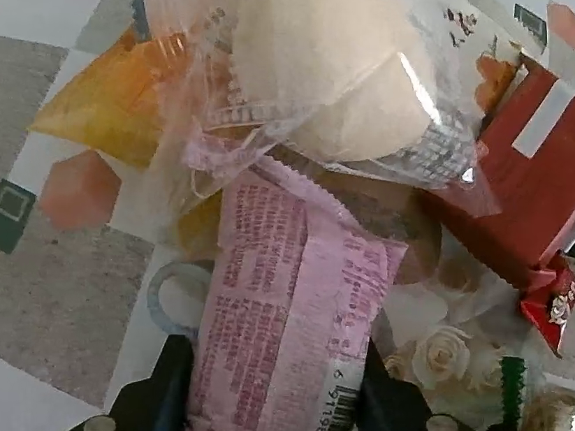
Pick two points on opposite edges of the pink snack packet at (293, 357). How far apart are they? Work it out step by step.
True size ≈ 4.0 cm
Endpoints: (200, 332), (362, 376)
Apparent size = √((362 − 200)² + (376 − 332)²) = 168 px
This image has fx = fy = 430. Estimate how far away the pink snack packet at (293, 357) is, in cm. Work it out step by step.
Distance = focal length × true size / apparent size = 430 × 4.0 / 168 = 10.2 cm
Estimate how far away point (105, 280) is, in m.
0.136
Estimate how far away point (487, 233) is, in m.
0.115
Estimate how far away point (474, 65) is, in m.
0.132
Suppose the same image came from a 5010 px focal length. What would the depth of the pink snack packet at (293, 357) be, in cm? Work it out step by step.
Distance = focal length × true size / apparent size = 5010 × 4.0 / 168 = 119.3 cm
